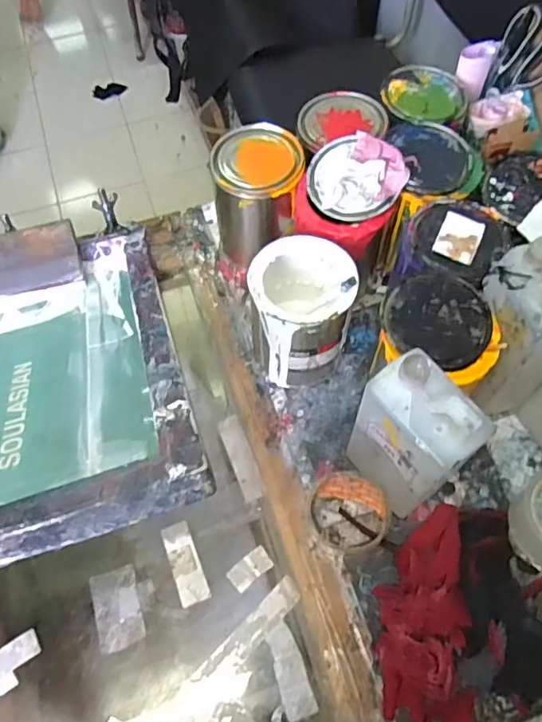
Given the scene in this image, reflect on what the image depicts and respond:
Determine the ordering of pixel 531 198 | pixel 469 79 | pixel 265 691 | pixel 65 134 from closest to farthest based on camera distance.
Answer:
pixel 265 691, pixel 531 198, pixel 469 79, pixel 65 134

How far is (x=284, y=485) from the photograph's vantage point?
611 mm

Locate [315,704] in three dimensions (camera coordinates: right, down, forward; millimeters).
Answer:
(41, 321, 516)

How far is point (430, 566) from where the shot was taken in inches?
21.73

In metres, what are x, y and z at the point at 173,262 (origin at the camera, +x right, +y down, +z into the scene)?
(-0.132, -0.133, 0.748)

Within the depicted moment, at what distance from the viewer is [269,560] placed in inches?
22.77

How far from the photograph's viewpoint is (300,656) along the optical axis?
536mm

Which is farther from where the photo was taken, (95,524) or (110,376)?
(110,376)

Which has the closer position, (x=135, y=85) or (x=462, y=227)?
(x=462, y=227)

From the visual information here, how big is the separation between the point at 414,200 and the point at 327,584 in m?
0.424

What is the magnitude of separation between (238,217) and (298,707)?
53.5cm

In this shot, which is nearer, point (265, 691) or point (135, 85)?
point (265, 691)

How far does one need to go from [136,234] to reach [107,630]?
0.451 m

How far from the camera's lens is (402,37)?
1089 mm

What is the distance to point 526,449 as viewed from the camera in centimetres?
62.4

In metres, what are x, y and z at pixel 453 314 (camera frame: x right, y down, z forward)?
(0.176, -0.045, 0.531)

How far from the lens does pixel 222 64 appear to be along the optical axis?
3.631 ft

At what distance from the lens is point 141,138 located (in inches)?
74.63

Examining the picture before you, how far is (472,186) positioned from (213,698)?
59.1cm

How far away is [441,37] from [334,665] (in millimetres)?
1119

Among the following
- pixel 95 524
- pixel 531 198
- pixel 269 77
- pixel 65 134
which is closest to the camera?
pixel 95 524

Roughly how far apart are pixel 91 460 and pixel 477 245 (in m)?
0.423

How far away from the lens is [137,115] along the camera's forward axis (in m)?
1.968
